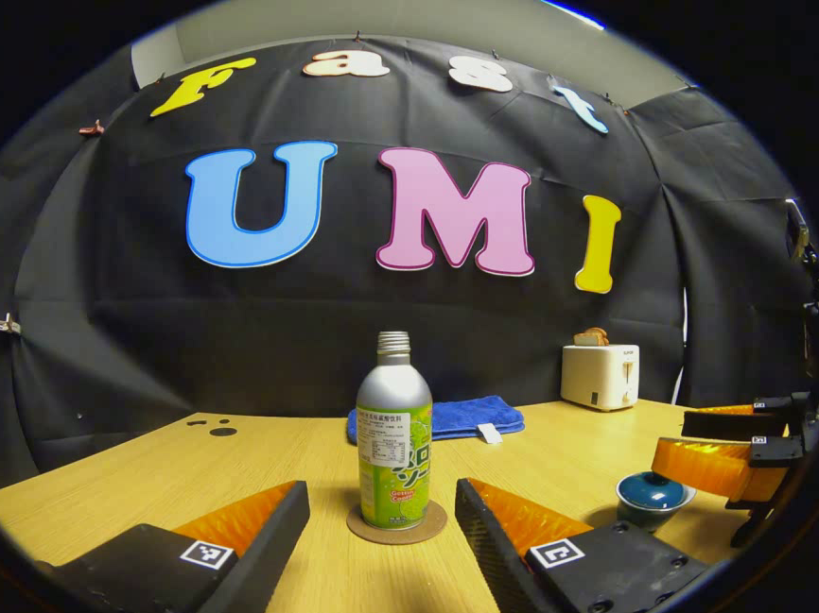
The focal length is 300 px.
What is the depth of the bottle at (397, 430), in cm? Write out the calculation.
True span: about 5.7 cm
Opposite edges: (357, 430), (431, 430)
Span in pixels = 431 - 357 = 74 px
Depth = focal length * true span / span in pixels = 300 * 5.7 / 74 = 23.1 cm
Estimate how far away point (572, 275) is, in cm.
60.7
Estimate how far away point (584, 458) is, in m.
0.332
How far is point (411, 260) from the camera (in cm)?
55.4
